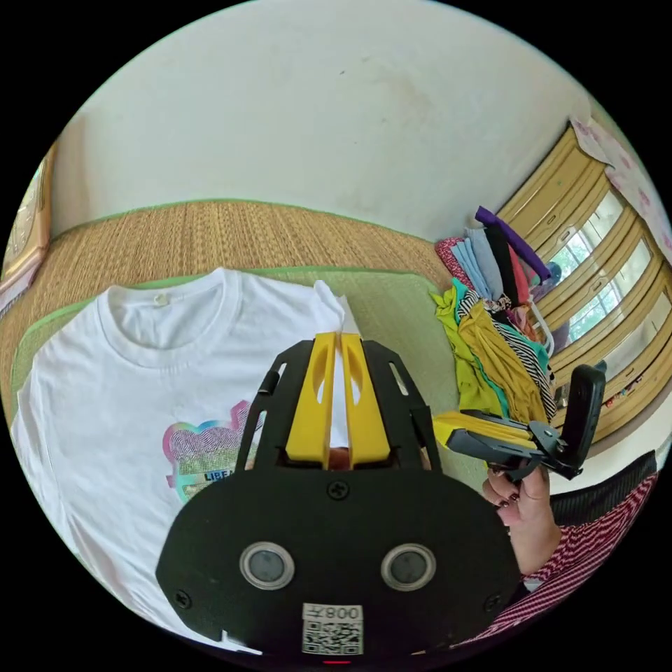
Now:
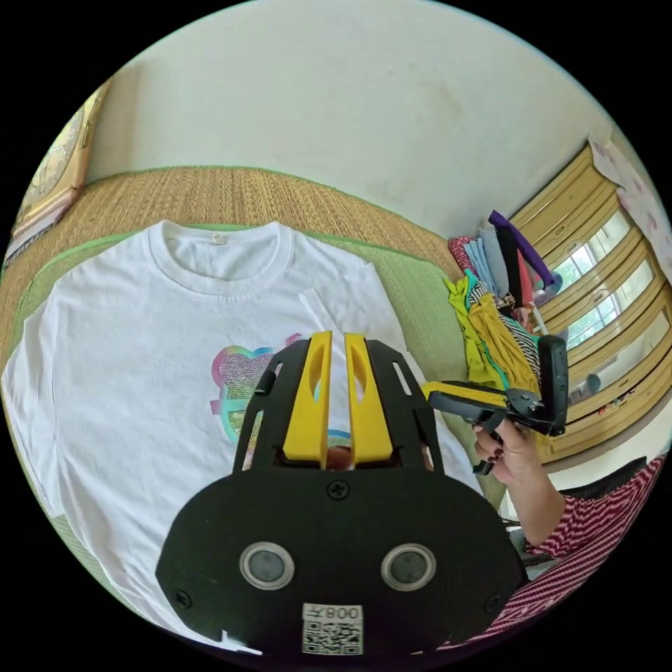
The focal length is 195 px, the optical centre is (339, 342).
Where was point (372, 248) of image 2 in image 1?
[341, 273]
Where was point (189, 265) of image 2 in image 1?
[135, 336]
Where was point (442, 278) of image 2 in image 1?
[427, 290]
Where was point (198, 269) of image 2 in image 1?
[143, 340]
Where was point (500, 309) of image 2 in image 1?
[494, 314]
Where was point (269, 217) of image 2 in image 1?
[218, 259]
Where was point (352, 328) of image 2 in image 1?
hidden
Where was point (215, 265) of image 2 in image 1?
[158, 332]
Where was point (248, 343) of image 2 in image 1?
[192, 418]
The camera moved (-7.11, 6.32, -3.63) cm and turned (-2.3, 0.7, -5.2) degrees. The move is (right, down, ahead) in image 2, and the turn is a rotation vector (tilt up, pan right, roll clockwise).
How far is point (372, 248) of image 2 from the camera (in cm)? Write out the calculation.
In image 1: (341, 273)
Lens distortion: too large to triangulate
Depth by eye ≈ 46.1 cm
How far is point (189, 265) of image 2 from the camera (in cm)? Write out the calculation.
In image 1: (135, 336)
Lens distortion: too large to triangulate
Depth by eye ≈ 21.0 cm
